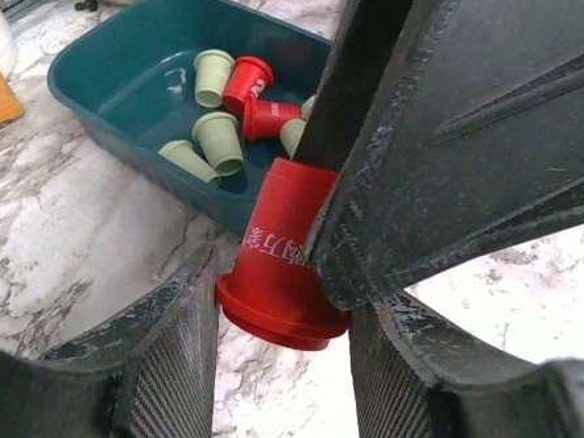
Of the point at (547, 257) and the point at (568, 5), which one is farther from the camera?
the point at (547, 257)
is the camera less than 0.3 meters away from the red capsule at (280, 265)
yes
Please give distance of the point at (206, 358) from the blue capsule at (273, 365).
can't see any blue capsule
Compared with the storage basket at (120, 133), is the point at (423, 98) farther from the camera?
no
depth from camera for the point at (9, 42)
0.481 meters
